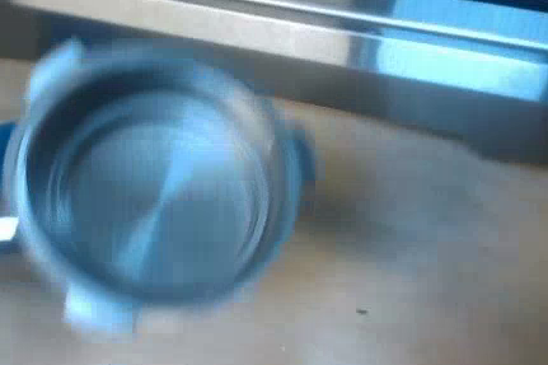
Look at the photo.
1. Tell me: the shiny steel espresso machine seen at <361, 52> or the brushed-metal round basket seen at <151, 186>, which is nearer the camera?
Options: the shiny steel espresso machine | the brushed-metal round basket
the brushed-metal round basket
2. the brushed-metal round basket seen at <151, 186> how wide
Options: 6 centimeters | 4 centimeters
6 centimeters
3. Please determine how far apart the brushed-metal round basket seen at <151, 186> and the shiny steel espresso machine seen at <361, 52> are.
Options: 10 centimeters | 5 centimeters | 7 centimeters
10 centimeters
